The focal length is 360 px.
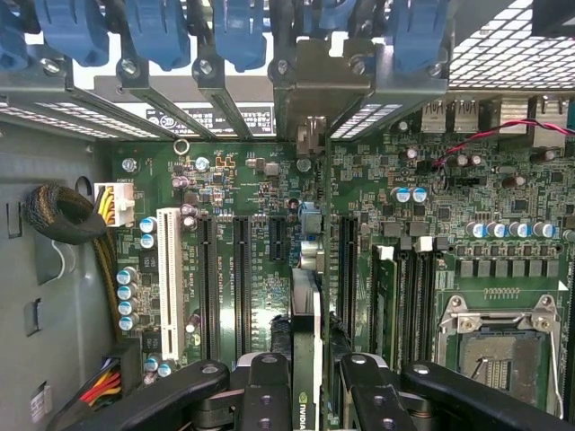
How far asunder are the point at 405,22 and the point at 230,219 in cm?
14.6

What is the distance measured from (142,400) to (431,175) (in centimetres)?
18.4

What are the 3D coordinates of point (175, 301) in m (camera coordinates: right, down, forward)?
(-0.063, 0.046, 0.200)

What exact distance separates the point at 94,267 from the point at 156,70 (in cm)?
14.1

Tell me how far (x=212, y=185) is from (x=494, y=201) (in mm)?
166

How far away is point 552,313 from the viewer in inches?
8.41

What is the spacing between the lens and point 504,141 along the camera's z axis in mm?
197

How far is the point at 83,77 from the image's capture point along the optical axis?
0.311ft

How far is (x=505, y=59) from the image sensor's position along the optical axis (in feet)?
0.417

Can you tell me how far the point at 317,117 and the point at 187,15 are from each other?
61 millimetres

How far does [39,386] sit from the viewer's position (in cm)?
15.3

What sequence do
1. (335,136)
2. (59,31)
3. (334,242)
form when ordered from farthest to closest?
(334,242)
(335,136)
(59,31)

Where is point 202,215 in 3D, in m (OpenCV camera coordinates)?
(-0.048, -0.003, 0.203)

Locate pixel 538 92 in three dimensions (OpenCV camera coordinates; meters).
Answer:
(0.121, -0.061, 0.167)

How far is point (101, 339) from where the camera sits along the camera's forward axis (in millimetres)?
201

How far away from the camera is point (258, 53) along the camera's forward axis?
85mm

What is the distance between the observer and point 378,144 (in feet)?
0.667

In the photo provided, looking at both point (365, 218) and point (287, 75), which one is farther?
point (365, 218)

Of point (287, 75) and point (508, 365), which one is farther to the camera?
point (508, 365)

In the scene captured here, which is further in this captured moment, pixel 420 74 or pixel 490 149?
pixel 490 149

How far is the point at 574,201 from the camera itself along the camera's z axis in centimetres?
20.9

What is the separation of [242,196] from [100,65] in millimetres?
120

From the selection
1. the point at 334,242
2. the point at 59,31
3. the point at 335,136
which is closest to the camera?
the point at 59,31
